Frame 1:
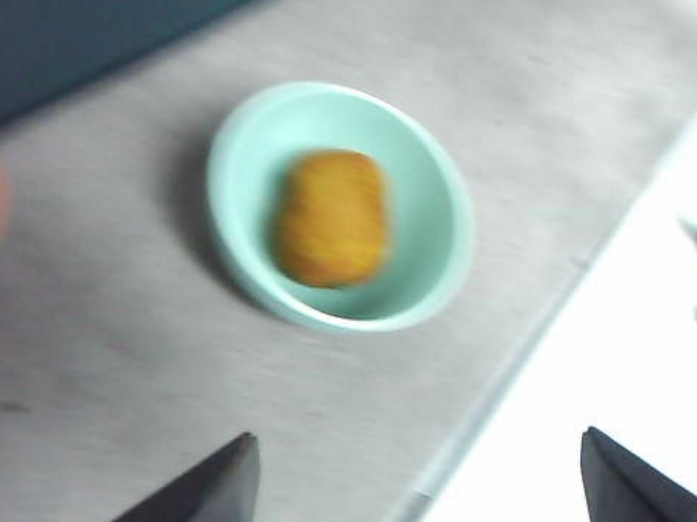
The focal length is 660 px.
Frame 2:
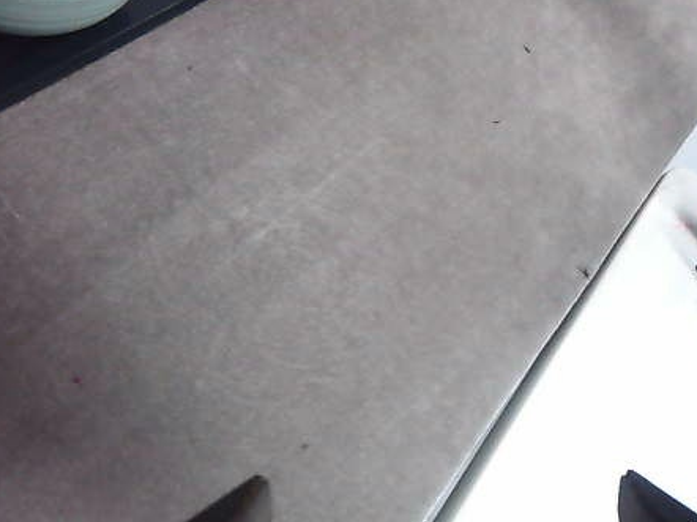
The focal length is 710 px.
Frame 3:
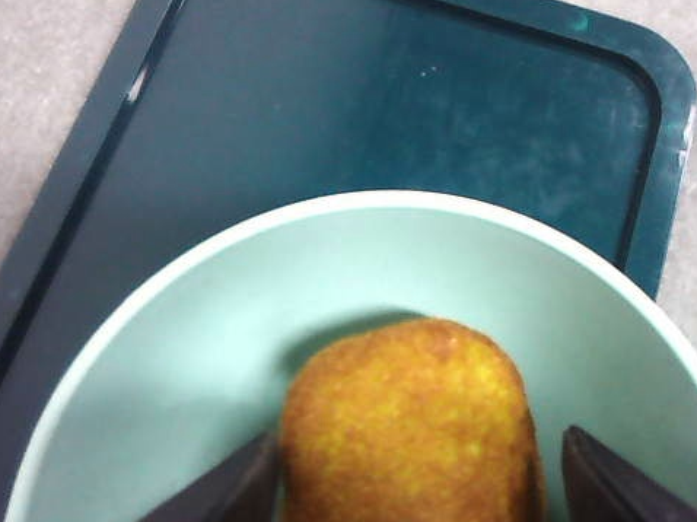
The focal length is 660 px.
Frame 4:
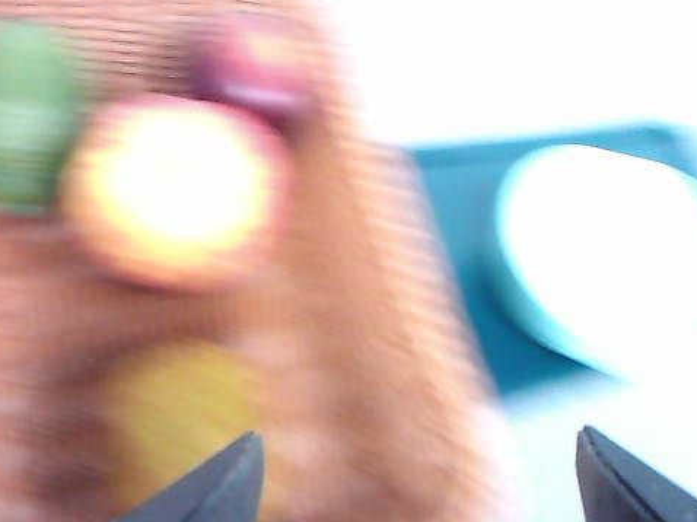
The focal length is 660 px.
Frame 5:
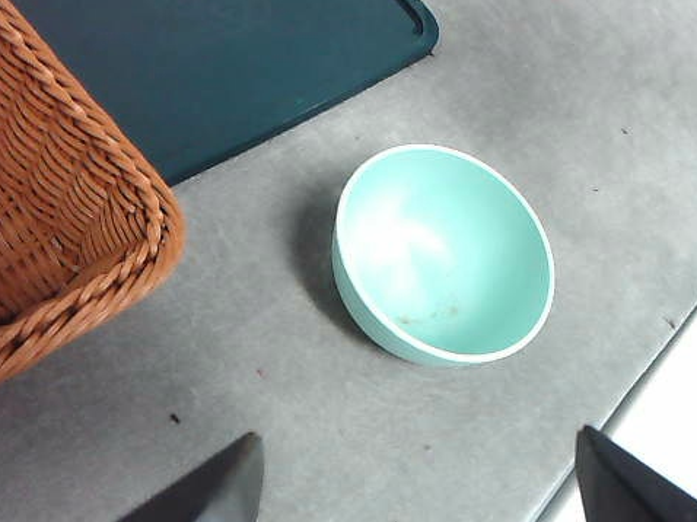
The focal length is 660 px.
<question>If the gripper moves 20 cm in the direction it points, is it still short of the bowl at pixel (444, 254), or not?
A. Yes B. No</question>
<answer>A. Yes</answer>
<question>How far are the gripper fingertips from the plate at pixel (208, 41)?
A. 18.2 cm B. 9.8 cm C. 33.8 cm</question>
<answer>C. 33.8 cm</answer>
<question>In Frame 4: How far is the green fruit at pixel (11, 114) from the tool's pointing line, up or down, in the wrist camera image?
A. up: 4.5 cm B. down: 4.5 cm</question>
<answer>A. up: 4.5 cm</answer>
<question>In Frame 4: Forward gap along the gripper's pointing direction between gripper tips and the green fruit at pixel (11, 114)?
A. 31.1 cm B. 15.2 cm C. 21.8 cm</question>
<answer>B. 15.2 cm</answer>
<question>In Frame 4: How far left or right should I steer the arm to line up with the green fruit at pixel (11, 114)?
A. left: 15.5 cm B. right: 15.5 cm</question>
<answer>A. left: 15.5 cm</answer>
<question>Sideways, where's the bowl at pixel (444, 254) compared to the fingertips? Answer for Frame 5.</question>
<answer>right: 1.2 cm</answer>
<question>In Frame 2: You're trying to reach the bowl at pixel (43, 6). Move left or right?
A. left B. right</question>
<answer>A. left</answer>
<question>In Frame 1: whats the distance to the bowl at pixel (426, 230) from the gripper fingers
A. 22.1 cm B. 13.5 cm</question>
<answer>A. 22.1 cm</answer>
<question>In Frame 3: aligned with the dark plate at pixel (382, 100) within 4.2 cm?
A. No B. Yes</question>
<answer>A. No</answer>
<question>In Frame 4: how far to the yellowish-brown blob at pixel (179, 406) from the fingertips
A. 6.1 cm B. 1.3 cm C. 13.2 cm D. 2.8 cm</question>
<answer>C. 13.2 cm</answer>
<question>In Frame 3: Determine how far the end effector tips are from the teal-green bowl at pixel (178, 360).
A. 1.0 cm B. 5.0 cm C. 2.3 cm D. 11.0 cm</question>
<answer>B. 5.0 cm</answer>
